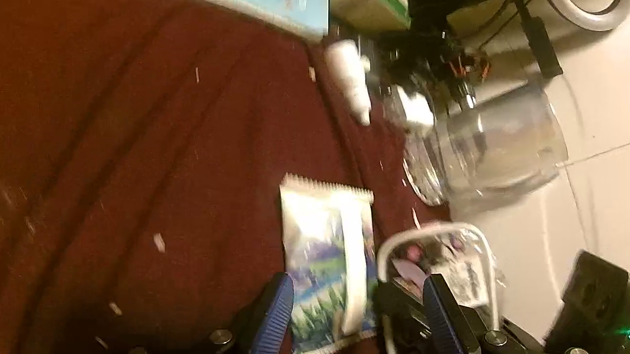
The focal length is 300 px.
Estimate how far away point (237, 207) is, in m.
0.142
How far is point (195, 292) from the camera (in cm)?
11.2
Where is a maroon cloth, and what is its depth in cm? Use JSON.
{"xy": [118, 134], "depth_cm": 9.7}
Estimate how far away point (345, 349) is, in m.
0.169
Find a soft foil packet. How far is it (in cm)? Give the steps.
Location: (328, 270)
Endpoints: (325, 182), (335, 352)
Apparent size = √((335 - 325)² + (352 - 182)²) = 170 px
Real size ≈ 10.7 cm
Distance from the camera = focal length × real size / apparent size = 300 × 10.7 / 170 = 18.9 cm
